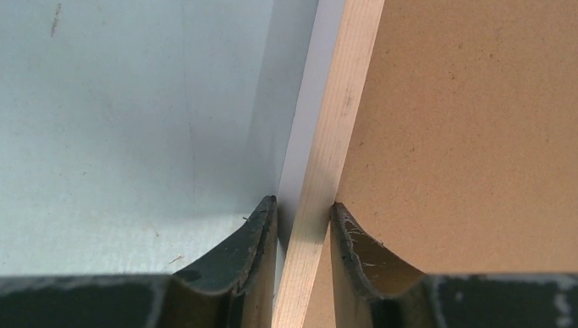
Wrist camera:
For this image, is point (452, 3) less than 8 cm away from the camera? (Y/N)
N.
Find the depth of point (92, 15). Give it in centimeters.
11.0
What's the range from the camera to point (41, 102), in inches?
4.4
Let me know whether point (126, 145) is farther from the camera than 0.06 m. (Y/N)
Y.
